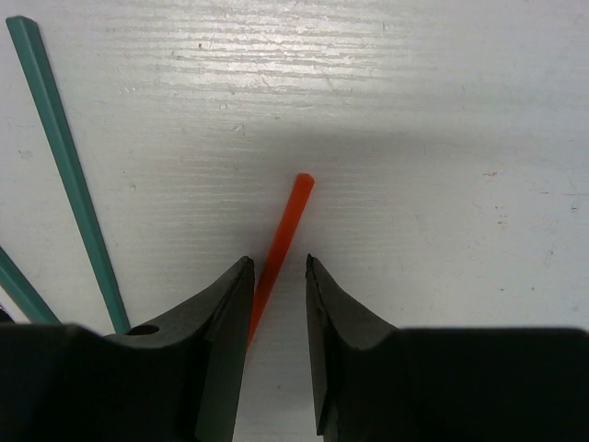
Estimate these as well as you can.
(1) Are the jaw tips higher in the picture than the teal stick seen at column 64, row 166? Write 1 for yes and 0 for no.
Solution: 0.
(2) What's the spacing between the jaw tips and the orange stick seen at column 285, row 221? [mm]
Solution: Something like 19 mm.
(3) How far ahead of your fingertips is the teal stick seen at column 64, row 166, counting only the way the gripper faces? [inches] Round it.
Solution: Around 1 in to go.
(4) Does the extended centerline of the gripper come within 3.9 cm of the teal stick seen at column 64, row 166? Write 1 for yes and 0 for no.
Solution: 0
